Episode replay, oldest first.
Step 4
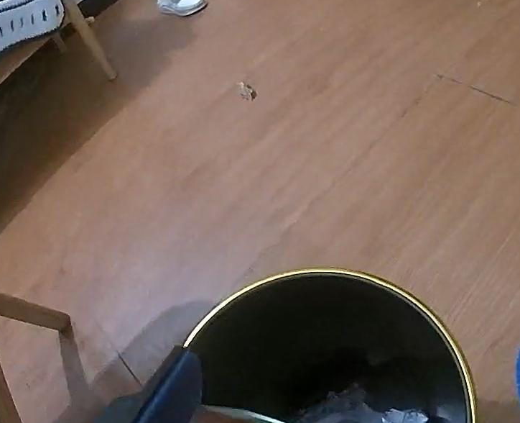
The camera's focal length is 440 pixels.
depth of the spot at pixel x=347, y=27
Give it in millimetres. 1012
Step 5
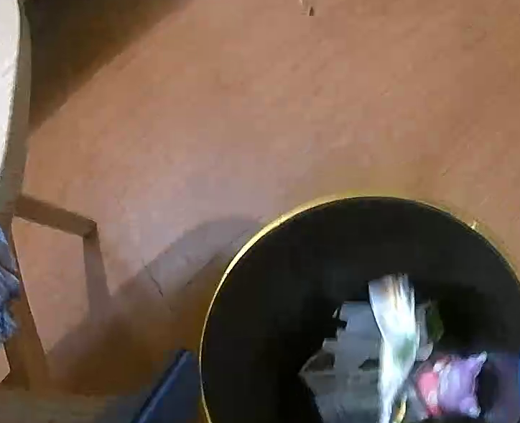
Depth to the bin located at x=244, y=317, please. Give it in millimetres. 363
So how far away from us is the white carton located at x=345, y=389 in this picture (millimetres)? 412
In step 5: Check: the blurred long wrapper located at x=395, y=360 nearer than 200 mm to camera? no
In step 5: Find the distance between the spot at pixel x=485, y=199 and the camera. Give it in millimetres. 544
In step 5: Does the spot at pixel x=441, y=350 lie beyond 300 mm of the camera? yes
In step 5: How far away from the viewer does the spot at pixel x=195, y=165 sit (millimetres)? 744
